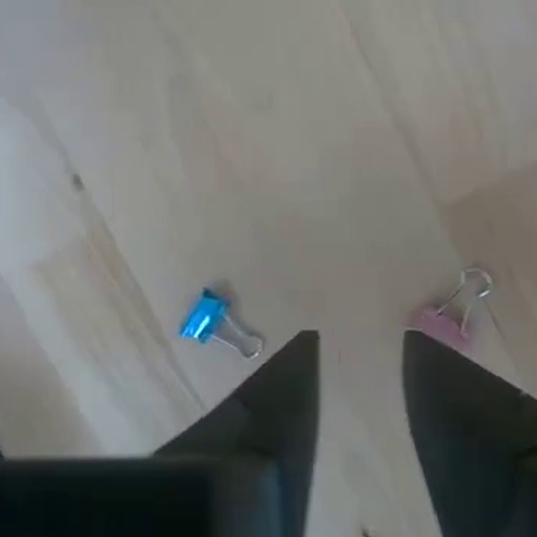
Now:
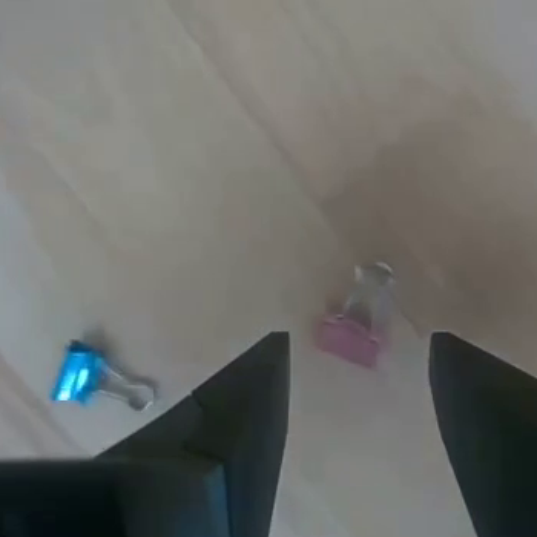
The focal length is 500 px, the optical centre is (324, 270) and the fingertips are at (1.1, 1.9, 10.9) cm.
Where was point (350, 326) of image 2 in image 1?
[445, 321]
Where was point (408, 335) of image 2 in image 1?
[493, 337]
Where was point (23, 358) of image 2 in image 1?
[160, 295]
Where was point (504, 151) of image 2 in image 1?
out of view
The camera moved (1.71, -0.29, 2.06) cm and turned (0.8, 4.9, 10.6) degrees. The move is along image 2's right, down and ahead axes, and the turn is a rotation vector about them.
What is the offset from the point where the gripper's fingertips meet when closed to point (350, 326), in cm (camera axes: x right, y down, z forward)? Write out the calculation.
Match in image 1: (445, 321)
Lens distortion: small
With the camera's turn undone = (445, 321) rotated by (-0.8, -4.9, -10.6) degrees = (409, 308)
Disparity in x = 409 - 350 = 59 px
Pixels from centre = 409 - 324 = 85 px
Depth = (focal length × move right - pixels from centre × move ahead) / disparity = (500 × 1.71 - 85 × 2.06) / 59 = (855 - 175.1) / 59 = 679.9 / 59 = 11.5 cm
Right of the camera = (x - centre x) × depth / focal length = (350 - 324) × 11.5 / 500 = 0.6 cm
Down from the camera = (y - centre y) × depth / focal length = (326 - 270) × 11.5 / 500 = 1.3 cm
From the fingertips = (right, down, depth) - fingertips = (0.6, 1.3, 11.5) - (1.1, 1.9, 10.9) = (-0.5, -0.6, 0.6) cm
Between the fingers? maybe
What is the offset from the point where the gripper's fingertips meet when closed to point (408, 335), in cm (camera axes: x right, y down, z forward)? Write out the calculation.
Match in image 1: (493, 337)
Lens distortion: small
With the camera's turn undone = (493, 337) rotated by (-0.8, -4.9, -10.6) degrees = (457, 315)
Disparity in x = 457 - 408 = 49 px
Pixels from centre = 457 - 324 = 133 px
Depth = (focal length × move right - pixels from centre × move ahead) / disparity = (500 × 1.71 - 133 × 2.06) / 49 = (855 - 273.98) / 49 = 581.02 / 49 = 11.9 cm
Right of the camera = (x - centre x) × depth / focal length = (408 - 324) × 11.9 / 500 = 2.0 cm
Down from the camera = (y - centre y) × depth / focal length = (335 - 270) × 11.9 / 500 = 1.5 cm
From the fingertips = (right, down, depth) - fingertips = (2.0, 1.5, 11.9) - (1.1, 1.9, 10.9) = (0.9, -0.4, 1.0) cm
Between the fingers? maybe
